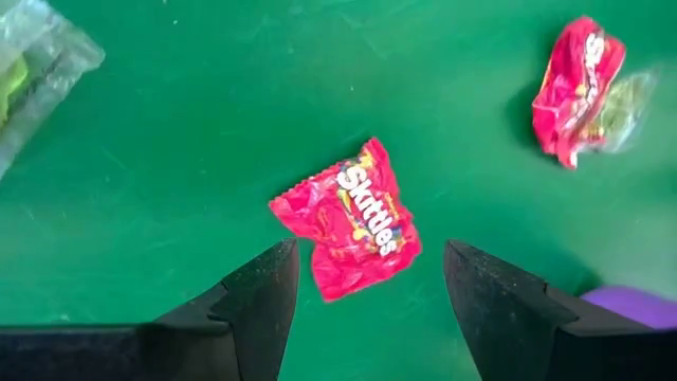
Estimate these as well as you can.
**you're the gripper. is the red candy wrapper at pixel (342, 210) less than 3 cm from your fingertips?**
No

